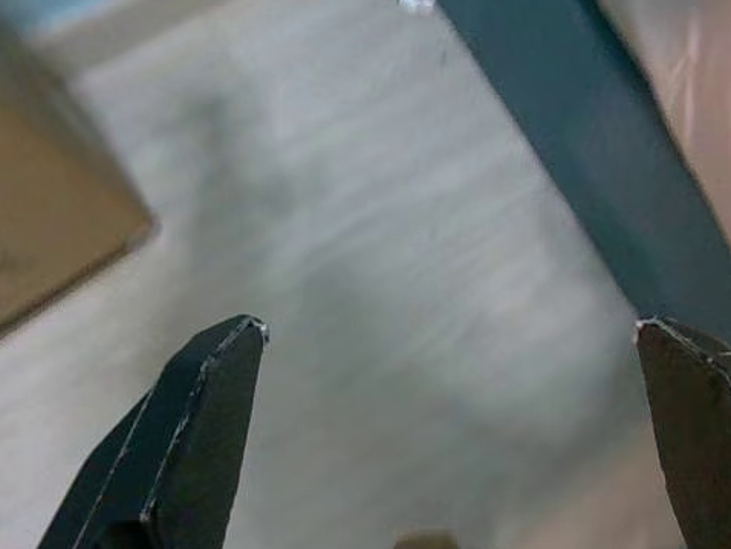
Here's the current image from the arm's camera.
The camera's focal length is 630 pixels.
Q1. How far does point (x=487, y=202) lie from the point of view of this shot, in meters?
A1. about 0.630 meters

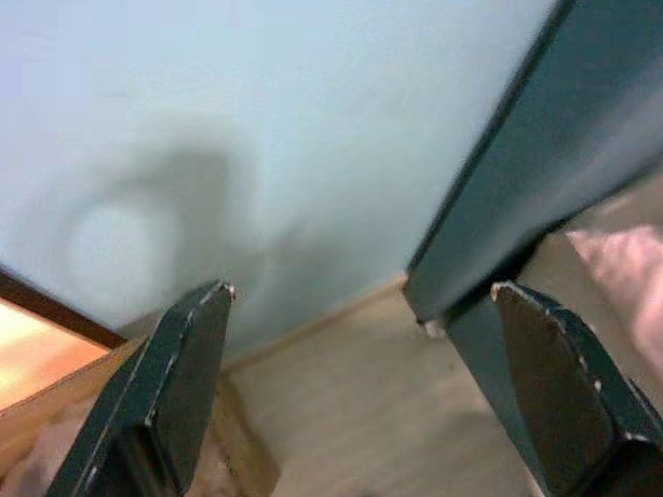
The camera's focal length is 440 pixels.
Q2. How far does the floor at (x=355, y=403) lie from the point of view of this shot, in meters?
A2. about 0.802 meters

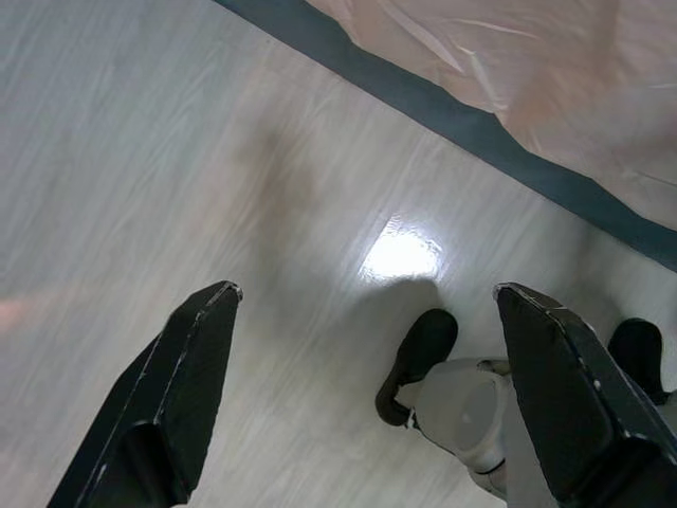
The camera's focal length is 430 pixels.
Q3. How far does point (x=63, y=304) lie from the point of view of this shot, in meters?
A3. about 0.698 meters

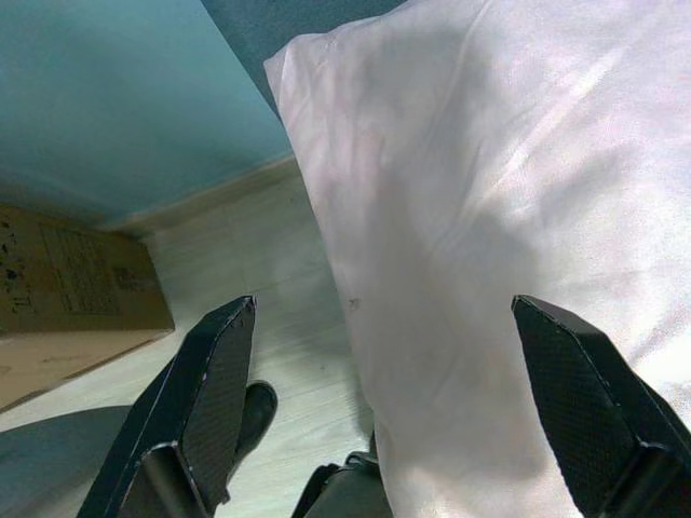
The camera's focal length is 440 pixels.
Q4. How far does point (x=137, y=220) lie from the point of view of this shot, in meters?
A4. about 0.740 meters

